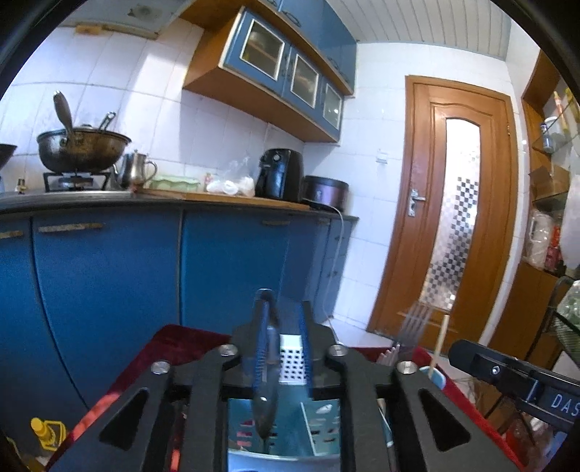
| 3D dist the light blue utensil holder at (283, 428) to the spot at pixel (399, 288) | 146.3 cm |
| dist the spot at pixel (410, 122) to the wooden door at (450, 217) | 69.9 cm |
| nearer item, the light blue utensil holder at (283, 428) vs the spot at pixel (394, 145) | the light blue utensil holder at (283, 428) |
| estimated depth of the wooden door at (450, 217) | 114.1 cm |
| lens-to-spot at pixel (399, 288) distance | 137.5 cm |
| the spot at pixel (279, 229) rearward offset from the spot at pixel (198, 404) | 79.6 cm |
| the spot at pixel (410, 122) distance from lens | 119.0 cm |
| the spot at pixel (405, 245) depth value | 133.0 cm |
